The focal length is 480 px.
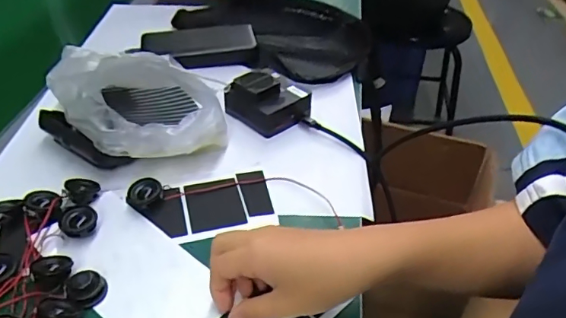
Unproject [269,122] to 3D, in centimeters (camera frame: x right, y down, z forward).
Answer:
(-1.4, -3.9, 51.7)

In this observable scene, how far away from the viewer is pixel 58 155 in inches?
19.44

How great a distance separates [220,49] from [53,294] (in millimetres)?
386

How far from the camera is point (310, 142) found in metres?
0.522

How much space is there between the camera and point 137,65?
0.431m

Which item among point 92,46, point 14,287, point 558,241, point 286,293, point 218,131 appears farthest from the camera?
point 92,46

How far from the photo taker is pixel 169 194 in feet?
1.430

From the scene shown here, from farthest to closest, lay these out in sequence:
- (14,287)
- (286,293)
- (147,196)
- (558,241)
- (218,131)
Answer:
(218,131) → (147,196) → (14,287) → (286,293) → (558,241)

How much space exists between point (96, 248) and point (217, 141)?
0.159 metres

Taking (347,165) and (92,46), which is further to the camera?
(92,46)

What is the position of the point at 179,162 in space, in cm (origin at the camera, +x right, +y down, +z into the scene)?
(-10.2, 0.3, 47.3)

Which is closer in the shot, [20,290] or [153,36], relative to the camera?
[20,290]

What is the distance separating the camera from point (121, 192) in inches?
17.53

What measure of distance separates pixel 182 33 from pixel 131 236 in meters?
0.336

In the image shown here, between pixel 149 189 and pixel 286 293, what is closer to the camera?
pixel 286 293

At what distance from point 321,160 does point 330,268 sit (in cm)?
20.9

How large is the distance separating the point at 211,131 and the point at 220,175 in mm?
44

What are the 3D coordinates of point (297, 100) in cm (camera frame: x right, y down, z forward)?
(1.6, -6.5, 53.6)

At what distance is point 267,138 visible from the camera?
1.724 ft

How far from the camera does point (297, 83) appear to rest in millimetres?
569

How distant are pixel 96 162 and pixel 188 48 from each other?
231 millimetres

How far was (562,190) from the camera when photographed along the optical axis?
1.125ft

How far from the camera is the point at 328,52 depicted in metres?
0.697
